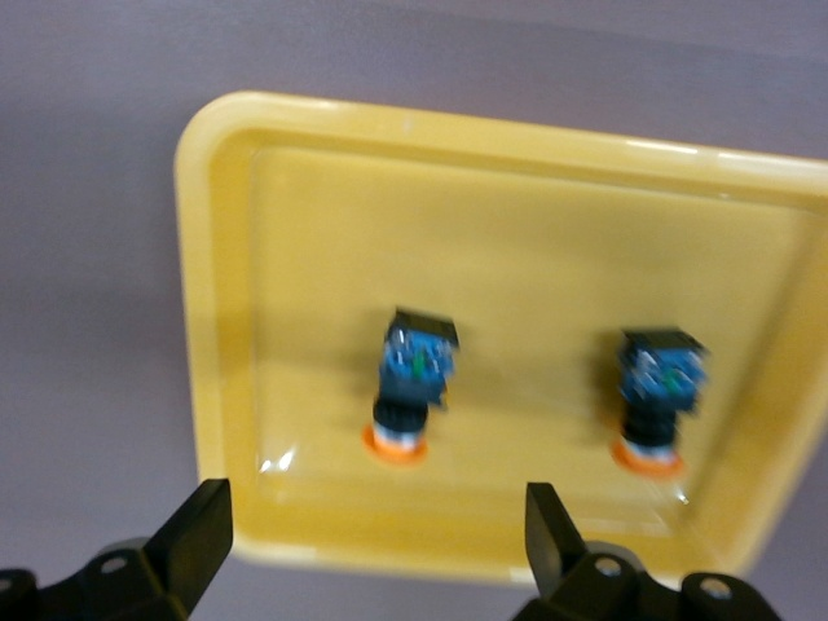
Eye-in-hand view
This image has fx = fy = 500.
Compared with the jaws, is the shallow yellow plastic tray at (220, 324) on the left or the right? left
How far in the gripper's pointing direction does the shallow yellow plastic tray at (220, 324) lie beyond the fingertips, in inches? approx. 3.7 inches
